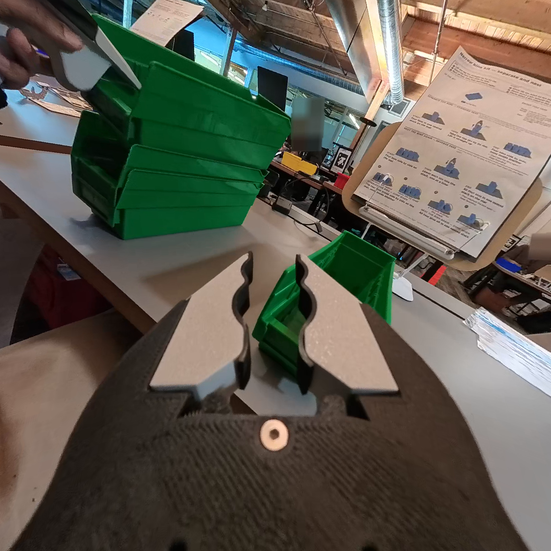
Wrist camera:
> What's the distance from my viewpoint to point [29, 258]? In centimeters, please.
60.1 centimeters
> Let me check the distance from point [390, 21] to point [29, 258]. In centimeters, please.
471.1 centimeters
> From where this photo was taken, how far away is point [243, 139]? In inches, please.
13.7 inches
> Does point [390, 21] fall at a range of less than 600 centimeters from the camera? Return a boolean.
true
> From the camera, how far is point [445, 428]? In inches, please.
2.2 inches
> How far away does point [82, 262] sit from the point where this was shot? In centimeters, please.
26.7 centimeters
